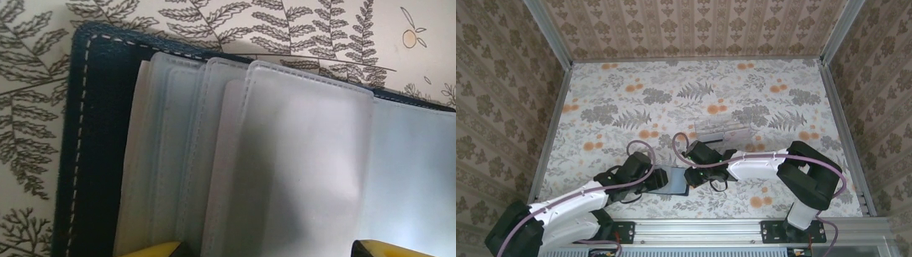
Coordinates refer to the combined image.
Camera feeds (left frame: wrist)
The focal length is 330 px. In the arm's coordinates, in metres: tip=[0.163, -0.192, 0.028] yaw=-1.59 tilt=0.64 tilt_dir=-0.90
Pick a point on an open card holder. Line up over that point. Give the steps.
Open card holder: pixel (98, 152)
Spot straight below the gripper: (261, 248)
Error right in the picture ≈ -0.042 m
Error up in the picture ≈ 0.031 m
Picture right, in the arm's axes = (cos(yaw), sin(yaw)) = (cos(-1.59), sin(-1.59)) = (-0.019, -1.000)
Picture up, in the arm's axes = (-sin(yaw), cos(yaw)) = (1.000, -0.019)
Move = error right × picture right + error up × picture up = -0.042 × (-0.019, -1.000) + 0.031 × (1.000, -0.019) = (0.032, 0.041) m
Target = tip + move = (0.163, -0.192) + (0.032, 0.041) = (0.195, -0.151) m
Distance to move = √(0.032² + 0.041²) = 0.052 m
Lined up already (within 0.02 m)? 0.052 ≥ 0.02, so no
